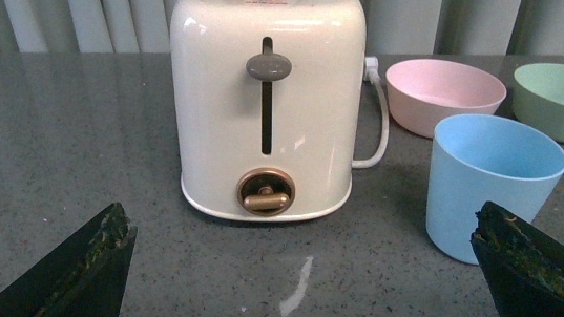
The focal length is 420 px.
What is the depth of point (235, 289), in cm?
26.5
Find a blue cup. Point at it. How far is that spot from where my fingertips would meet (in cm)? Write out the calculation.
Where the fingertips would meet: pixel (300, 196), depth ≈ 10.2 cm
Blue cup: pixel (489, 183), depth ≈ 23.8 cm
Forward = object depth - fingertip depth = 23.8 - 10.2 = 13.6 cm
Right of the fingertips ≈ 12.2 cm
Down from the fingertips ≈ 1.7 cm
Straight-line distance = sqrt(forward^2 + right^2 + down^2) = sqrt(13.6^2 + 12.2^2 + 1.7^2) = 18.3 cm
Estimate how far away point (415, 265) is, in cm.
28.2
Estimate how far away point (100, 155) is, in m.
0.394
